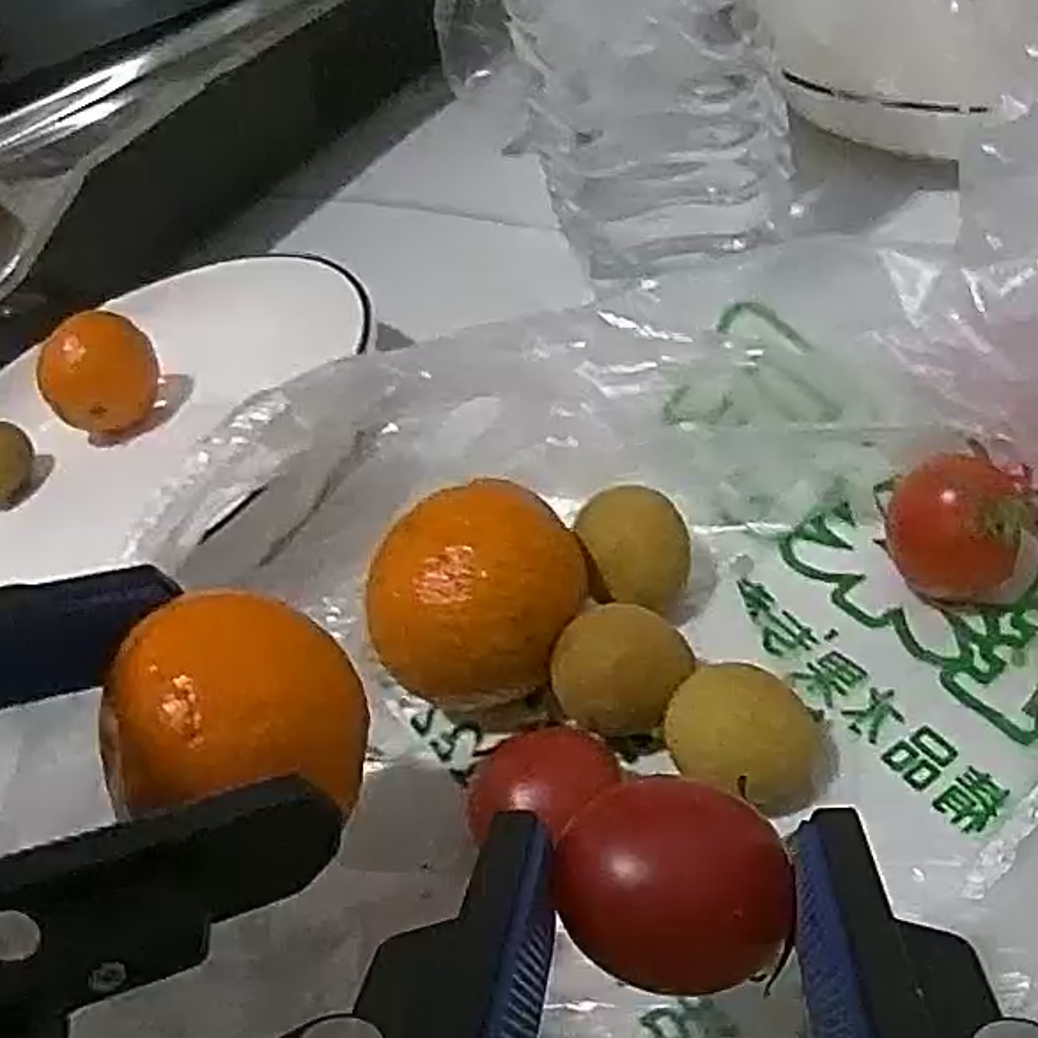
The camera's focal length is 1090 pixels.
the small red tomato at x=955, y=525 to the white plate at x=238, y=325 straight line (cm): 24.4
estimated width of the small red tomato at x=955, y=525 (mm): 29
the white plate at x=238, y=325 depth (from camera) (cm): 33.1
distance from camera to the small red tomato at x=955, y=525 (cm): 20.2
